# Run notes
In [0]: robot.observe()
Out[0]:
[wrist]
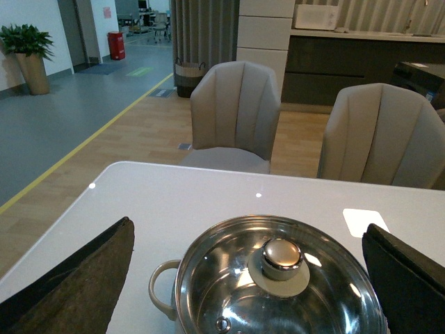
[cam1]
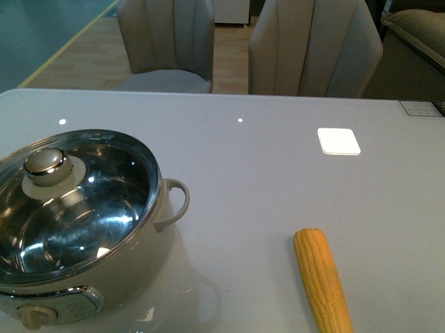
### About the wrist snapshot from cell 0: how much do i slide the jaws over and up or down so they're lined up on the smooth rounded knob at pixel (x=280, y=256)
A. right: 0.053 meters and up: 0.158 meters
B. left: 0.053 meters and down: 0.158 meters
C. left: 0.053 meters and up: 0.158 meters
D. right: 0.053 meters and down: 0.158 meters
D

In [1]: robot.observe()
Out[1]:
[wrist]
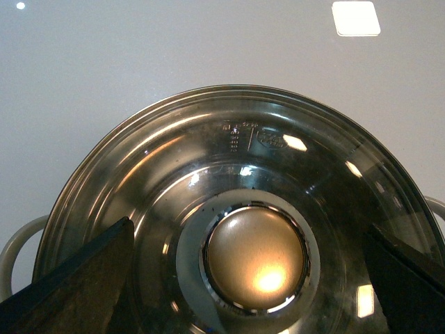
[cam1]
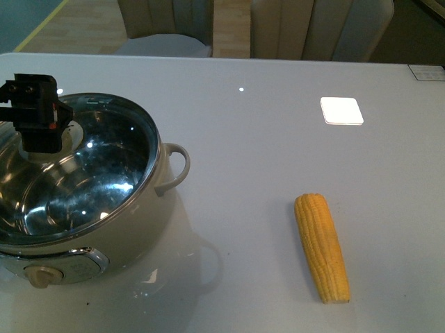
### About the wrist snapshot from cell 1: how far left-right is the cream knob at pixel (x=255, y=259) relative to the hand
Right: 0.004 meters.

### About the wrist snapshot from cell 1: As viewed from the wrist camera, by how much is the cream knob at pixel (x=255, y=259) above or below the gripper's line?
Down: 0.014 meters.

